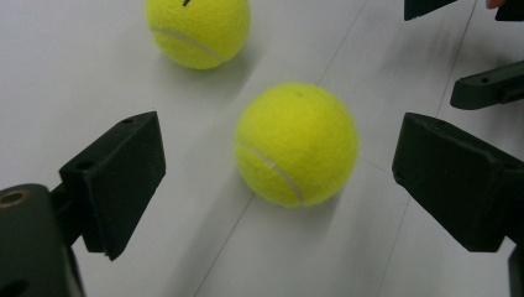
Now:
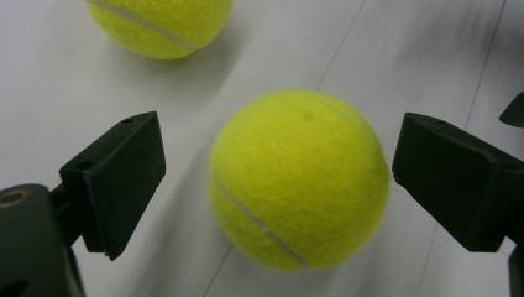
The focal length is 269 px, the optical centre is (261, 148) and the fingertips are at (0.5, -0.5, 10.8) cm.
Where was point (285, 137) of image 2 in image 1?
[284, 111]
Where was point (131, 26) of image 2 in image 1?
[182, 45]
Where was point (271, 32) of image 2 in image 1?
[278, 50]
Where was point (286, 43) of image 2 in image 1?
[290, 58]
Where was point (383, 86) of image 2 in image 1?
[367, 88]
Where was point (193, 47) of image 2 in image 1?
[222, 60]
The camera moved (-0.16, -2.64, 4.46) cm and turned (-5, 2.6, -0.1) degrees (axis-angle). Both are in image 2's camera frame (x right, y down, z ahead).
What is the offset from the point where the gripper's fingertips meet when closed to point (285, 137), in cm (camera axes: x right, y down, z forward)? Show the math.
In image 1: (284, 111)
Lens distortion: small
With the camera's turn undone = (284, 111) rotated by (5, -2.6, 0.1) degrees = (272, 87)
Disparity in y = 87 - 137 = -50 px
Pixels from centre = 87 - 148 = -61 px
Depth = (focal length * move down - pixels from centre * move ahead) / disparity = (269 * (-2.64) - (-61) * 4.46) / (-50) = (-710.16 - (-272.06)) / (-50) = -438.1 / (-50) = 8.8 cm
Right of the camera = (x - centre x) * depth / focal length = (285 - 261) * 8.8 / 269 = 0.8 cm
Down from the camera = (y - centre y) * depth / focal length = (137 - 148) * 8.8 / 269 = -0.4 cm
Offset = (right, down, depth) - fingertips = (0.8, -0.4, 8.8) - (0.5, -0.5, 10.8) = (0.3, 0.1, -2.0) cm
Between the fingers? yes
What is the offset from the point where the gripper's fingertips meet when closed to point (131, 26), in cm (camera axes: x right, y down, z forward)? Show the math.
In image 1: (182, 45)
Lens distortion: small
With the camera's turn undone = (182, 45) rotated by (5, -2.6, 0.1) degrees = (165, 15)
Disparity in x = 165 - 131 = 34 px
Pixels from centre = 165 - 261 = -96 px
Depth = (focal length * move right - pixels from centre * move ahead) / disparity = (269 * (-0.16) - (-96) * 4.46) / 34 = (-43.04 - (-428.16)) / 34 = 385.12 / 34 = 11.3 cm
Right of the camera = (x - centre x) * depth / focal length = (131 - 261) * 11.3 / 269 = -5.5 cm
Down from the camera = (y - centre y) * depth / focal length = (26 - 148) * 11.3 / 269 = -5.1 cm
Offset = (right, down, depth) - fingertips = (-5.5, -5.1, 11.3) - (0.5, -0.5, 10.8) = (-6.0, -4.6, 0.5) cm
Between the fingers? no
